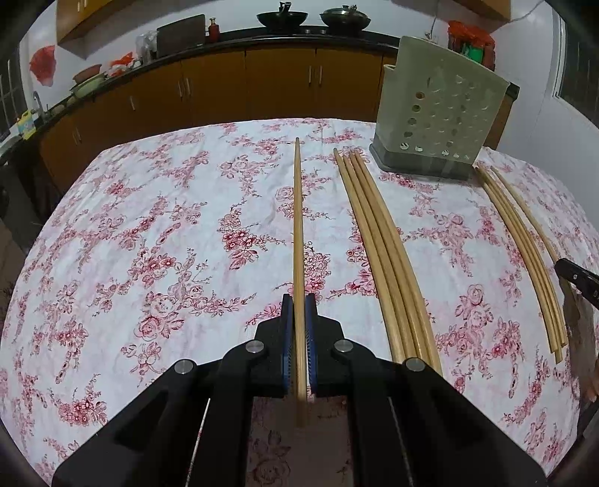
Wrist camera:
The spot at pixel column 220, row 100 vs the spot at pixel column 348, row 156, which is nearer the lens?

spot at pixel column 348, row 156

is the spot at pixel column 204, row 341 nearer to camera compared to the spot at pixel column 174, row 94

Yes

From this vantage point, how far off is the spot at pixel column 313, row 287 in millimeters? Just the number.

140

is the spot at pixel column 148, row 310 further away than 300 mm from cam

No

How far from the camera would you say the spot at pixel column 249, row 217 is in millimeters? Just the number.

177

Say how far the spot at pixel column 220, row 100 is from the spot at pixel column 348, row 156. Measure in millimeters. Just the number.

1265

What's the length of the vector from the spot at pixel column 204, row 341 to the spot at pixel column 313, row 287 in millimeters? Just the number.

73

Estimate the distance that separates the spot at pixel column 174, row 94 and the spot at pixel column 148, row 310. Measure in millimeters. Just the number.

1466

